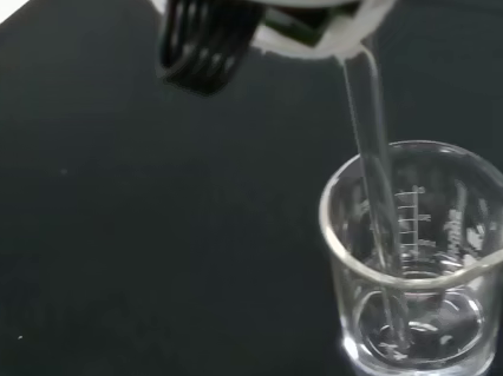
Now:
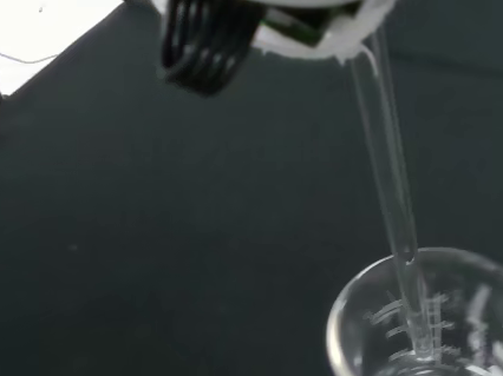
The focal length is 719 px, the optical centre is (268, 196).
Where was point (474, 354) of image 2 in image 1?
[448, 245]
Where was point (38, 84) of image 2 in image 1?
[17, 22]
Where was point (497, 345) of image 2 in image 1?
[470, 232]
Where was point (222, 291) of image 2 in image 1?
[209, 209]
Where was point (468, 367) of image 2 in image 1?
[443, 261]
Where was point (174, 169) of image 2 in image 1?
[157, 99]
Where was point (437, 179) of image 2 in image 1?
[411, 104]
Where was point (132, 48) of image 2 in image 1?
out of view
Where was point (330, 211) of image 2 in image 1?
[310, 135]
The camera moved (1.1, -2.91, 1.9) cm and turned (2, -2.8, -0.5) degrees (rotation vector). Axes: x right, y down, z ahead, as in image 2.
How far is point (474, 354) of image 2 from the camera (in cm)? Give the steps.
Match in image 1: (448, 245)
Lens distortion: small
Without the rotation = (448, 245) rotated by (-2, 2.8, 0.5) degrees = (486, 273)
Parallax in y = 273 − 354 = -81 px
Pixels from centre = 273 − 196 = 77 px
Depth = (focal length × move down − pixels from centre × move ahead) ÷ parallax = (719 × (-2.91) − 77 × 1.9) ÷ (-81) = (-2092.29 − 146.3) ÷ (-81) = -2238.59 ÷ (-81) = 27.6 cm
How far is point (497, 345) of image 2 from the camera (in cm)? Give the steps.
Match in image 1: (470, 232)
Lens distortion: small
Without the rotation = (470, 232) rotated by (-2, 2.8, 0.5) degrees = (509, 260)
Parallax in y = 260 − 345 = -85 px
Pixels from centre = 260 − 196 = 64 px
Depth = (focal length × move down − pixels from centre × move ahead) ÷ parallax = (719 × (-2.91) − 64 × 1.9) ÷ (-85) = (-2092.29 − 121.6) ÷ (-85) = -2213.89 ÷ (-85) = 26.0 cm
